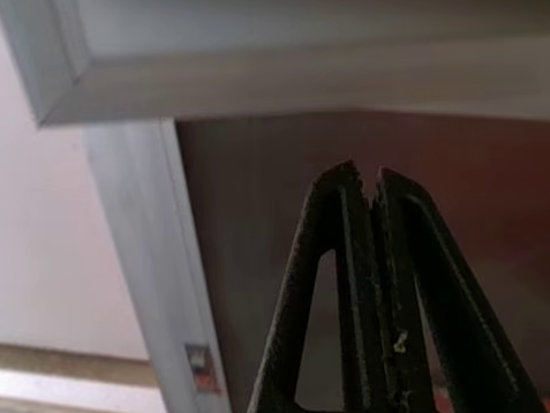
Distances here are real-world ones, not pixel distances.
Going straight from the point at 200,67 to the point at 206,164 covers twenty centimetres.
From the point at 344,137 to the point at 20,204 it is fifty-eight centimetres.
The distance from the camera to the point at 174,321 exceeds that to the point at 344,137 by nineteen centimetres.
The distance between the lens and the point at 206,164 is fifty-four centimetres.
The vector from the point at 223,50 to the point at 174,321 has a length of thirty-nine centimetres.
Measured from the camera, the point at 223,50 is thirty-four centimetres away.
The depth of the point at 200,67 is thirty-five centimetres.
Along the camera's viewing axis, the point at 117,129 is fifty-three centimetres out.
